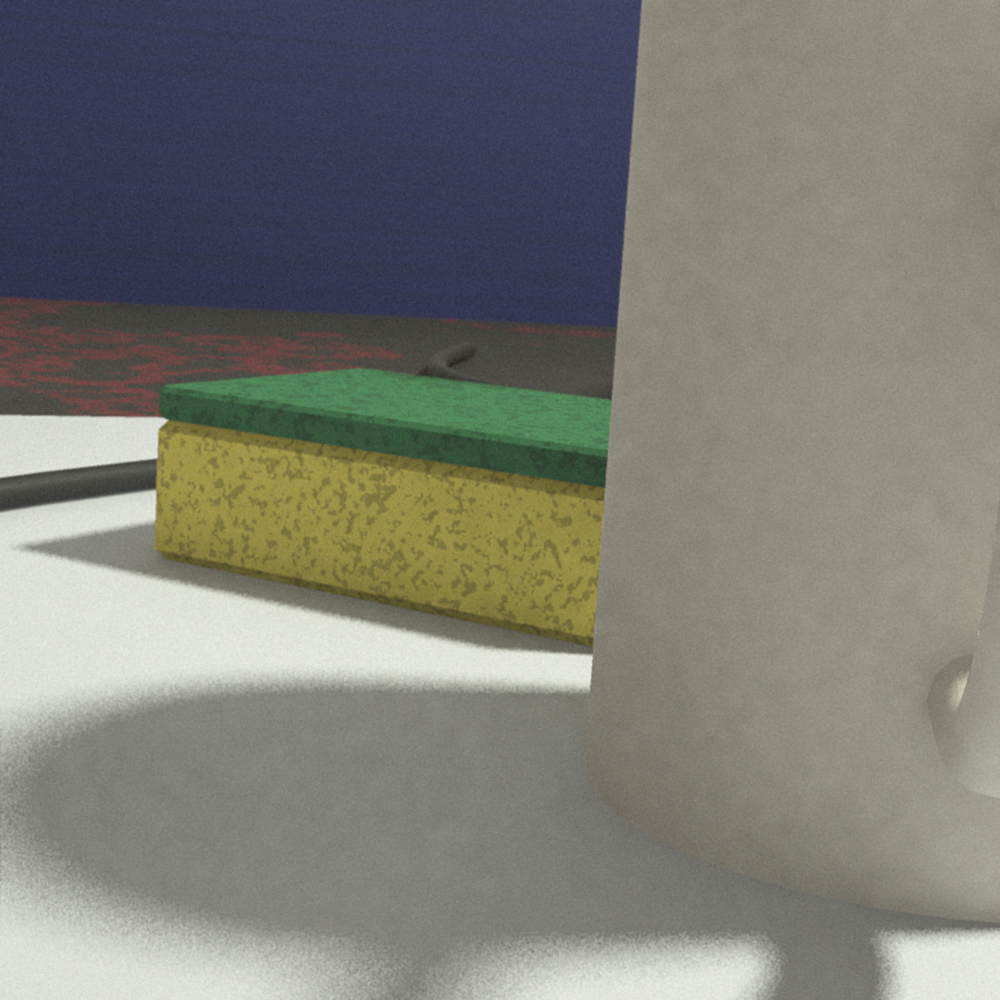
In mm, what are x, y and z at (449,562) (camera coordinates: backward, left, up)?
(-301, 8, -10)

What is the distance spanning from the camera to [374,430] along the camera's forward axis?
30.6 centimetres

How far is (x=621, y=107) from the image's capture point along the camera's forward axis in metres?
1.00

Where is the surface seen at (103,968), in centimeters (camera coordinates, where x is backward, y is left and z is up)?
(-16.3, 3.5, -4.2)

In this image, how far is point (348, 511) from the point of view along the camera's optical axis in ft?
1.02

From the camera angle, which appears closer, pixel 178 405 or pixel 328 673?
pixel 328 673

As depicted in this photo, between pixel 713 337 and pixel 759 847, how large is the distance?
5.4cm

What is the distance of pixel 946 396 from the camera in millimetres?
180

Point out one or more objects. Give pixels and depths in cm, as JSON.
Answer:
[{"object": "sponge", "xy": [392, 492], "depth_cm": 30.5}]

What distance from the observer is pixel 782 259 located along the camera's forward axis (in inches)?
7.35

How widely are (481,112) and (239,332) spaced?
231mm

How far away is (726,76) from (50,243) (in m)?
0.80

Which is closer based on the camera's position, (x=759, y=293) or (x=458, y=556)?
(x=759, y=293)

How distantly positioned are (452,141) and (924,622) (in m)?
0.83

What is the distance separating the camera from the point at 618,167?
1.01 meters

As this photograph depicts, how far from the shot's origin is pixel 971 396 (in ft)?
0.59

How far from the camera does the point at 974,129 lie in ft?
0.58

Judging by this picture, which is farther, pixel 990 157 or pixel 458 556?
pixel 458 556
